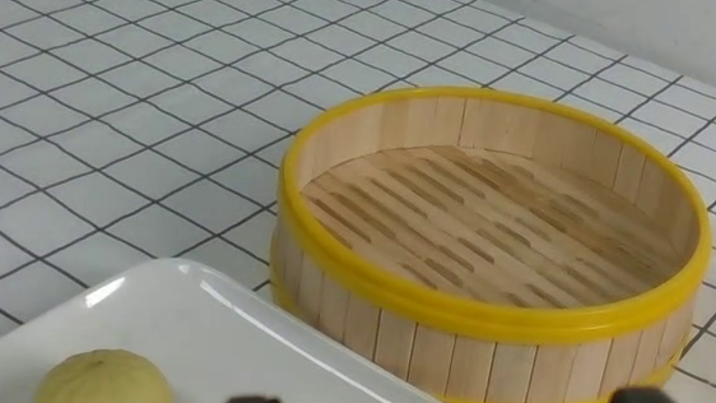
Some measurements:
the basket @ (494,235)_width:
22.3 centimeters.
the basket @ (494,235) depth:
61.8 centimeters.
